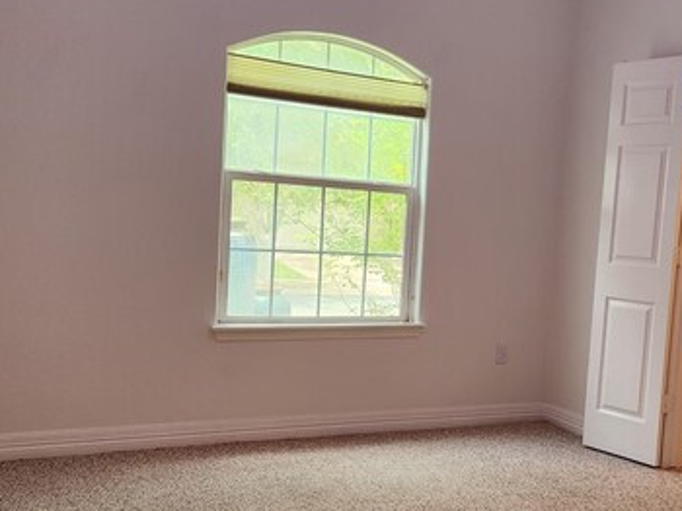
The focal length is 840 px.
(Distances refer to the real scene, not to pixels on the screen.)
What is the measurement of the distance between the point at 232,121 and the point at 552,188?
6.15 ft

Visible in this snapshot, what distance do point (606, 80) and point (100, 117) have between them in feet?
8.61

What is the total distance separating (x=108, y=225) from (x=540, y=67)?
8.22ft

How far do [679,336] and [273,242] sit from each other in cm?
208

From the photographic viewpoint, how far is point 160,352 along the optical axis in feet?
13.4

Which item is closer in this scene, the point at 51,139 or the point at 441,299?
the point at 51,139

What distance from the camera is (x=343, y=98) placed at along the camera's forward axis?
434cm

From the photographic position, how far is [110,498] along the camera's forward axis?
338 cm

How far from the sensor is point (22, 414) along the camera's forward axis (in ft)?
12.7

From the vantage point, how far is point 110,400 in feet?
13.2

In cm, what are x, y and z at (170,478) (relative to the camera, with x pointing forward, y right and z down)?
(364, -72, 95)

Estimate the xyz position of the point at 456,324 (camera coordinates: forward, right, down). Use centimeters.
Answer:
(465, 65, 39)

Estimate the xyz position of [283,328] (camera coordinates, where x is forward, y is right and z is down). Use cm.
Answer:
(426, -28, 37)

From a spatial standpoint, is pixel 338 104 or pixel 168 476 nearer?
pixel 168 476

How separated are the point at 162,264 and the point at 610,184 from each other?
2.27 meters

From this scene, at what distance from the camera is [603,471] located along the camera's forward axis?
388 centimetres

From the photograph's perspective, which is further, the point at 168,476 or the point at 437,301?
the point at 437,301

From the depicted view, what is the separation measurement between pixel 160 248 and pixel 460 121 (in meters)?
1.73

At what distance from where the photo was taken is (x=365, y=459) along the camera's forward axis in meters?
3.98

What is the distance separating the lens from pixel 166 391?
13.5 ft

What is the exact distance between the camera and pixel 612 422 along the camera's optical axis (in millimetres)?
4172
